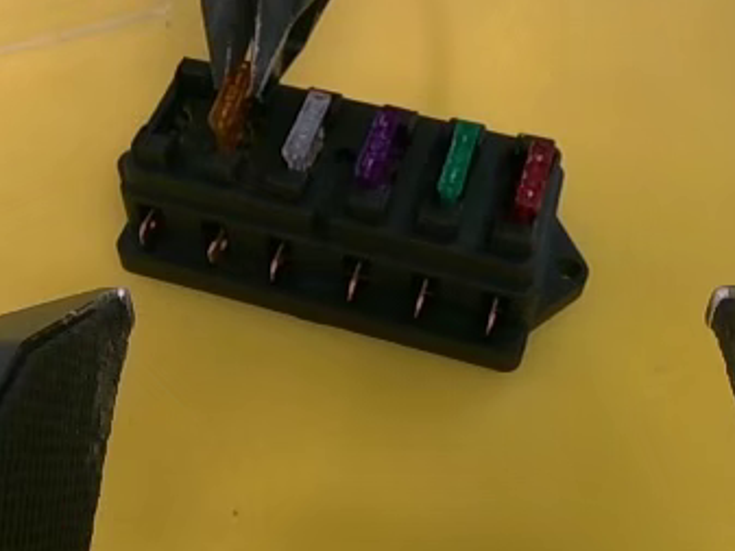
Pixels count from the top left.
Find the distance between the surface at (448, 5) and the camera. ~244 millimeters
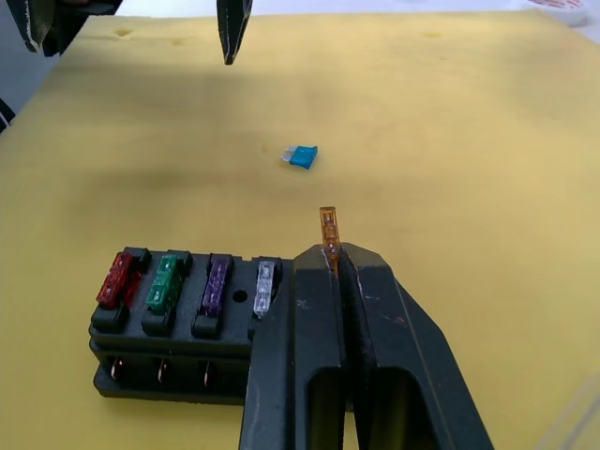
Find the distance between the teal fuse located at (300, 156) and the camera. ~209 millimeters
